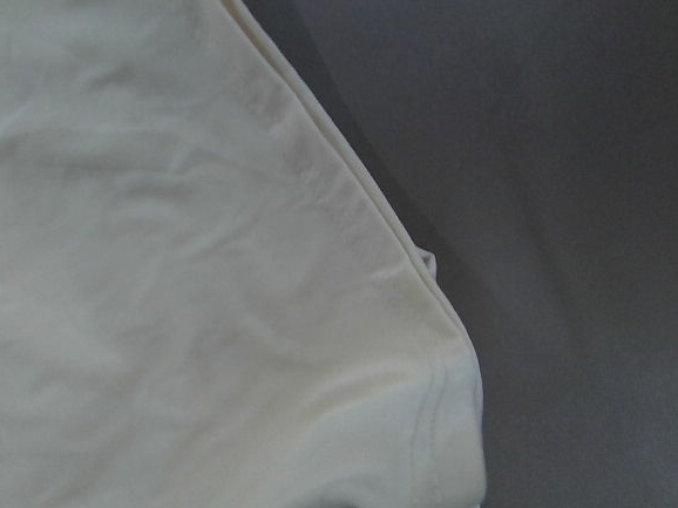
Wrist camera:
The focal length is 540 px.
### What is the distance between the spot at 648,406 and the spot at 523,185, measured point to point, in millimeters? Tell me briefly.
Looks like 109 millimetres.

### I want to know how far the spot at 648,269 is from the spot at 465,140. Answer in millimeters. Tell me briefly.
Straight line: 93 millimetres.

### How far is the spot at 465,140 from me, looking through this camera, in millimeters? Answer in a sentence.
That's 228 millimetres.

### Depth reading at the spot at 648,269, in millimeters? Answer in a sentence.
That's 225 millimetres.

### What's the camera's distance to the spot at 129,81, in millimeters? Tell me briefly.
Close to 235 millimetres.

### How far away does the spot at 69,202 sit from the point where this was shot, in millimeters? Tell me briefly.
Depth: 249 millimetres.

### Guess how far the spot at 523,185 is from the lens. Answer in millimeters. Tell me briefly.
227 millimetres, roughly.

